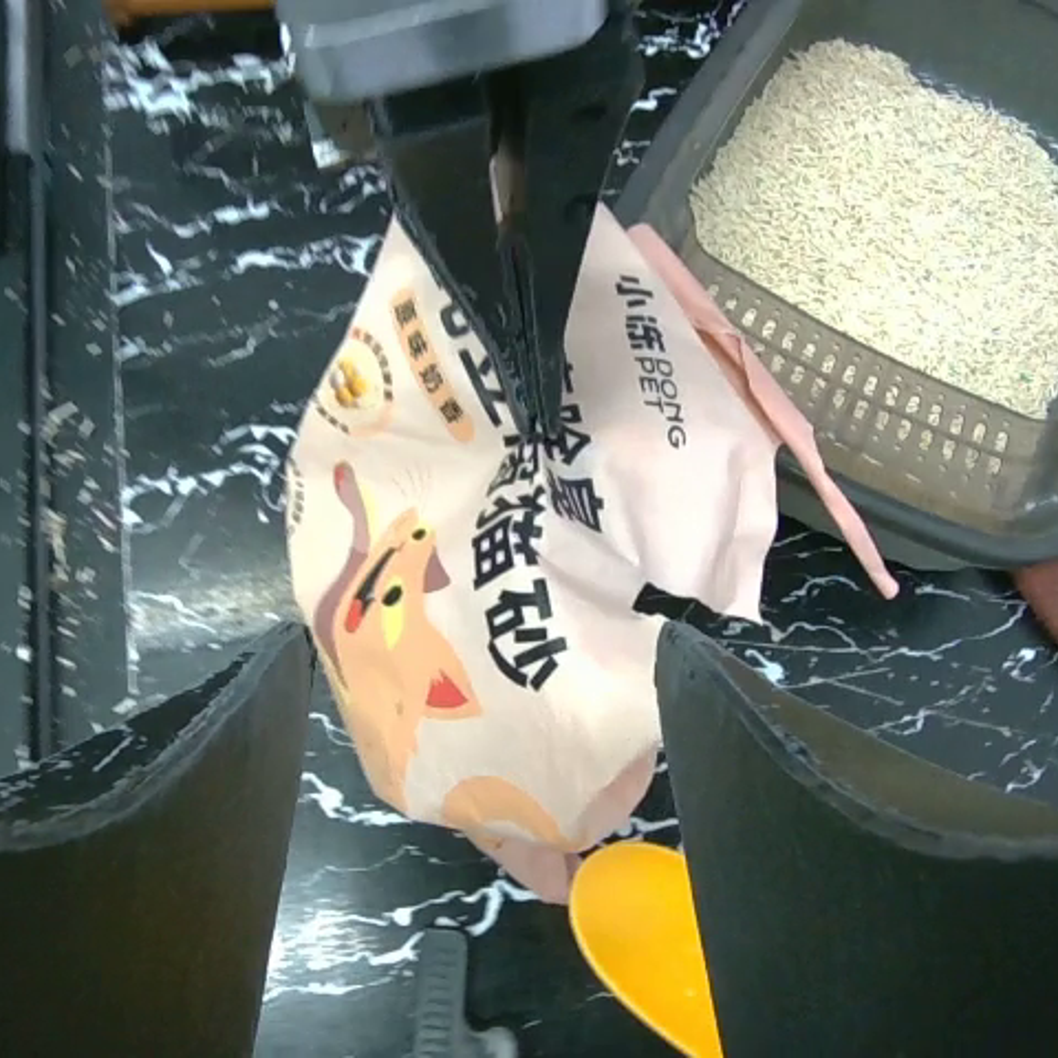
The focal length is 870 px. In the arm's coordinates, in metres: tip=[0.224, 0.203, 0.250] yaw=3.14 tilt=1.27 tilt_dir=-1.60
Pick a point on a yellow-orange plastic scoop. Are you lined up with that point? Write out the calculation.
Yellow-orange plastic scoop: at (629, 904)
Going straight down, the gripper lands at: (457, 750)
Error right in the image ≈ 0.069 m
Error up in the image ≈ -0.041 m
Image right, in the arm's axes = (cos(yaw), sin(yaw)) = (cos(3.14), sin(3.14)) = (-1.000, 0.002)
Image up, in the arm's axes = (-sin(yaw), cos(yaw)) = (-0.002, -1.000)
Move = error right · image right + error up · image up = 0.069 · (-1.000, 0.002) + (-0.041) · (-0.002, -1.000) = (-0.069, 0.041) m
New position = tip + move = (0.224, 0.203) + (-0.069, 0.041) = (0.155, 0.244) m
Length of the move = √((-0.069)² + 0.041²) = 0.080 m
Lined up (within 0.02 m)? 0.080 ≥ 0.02, so no
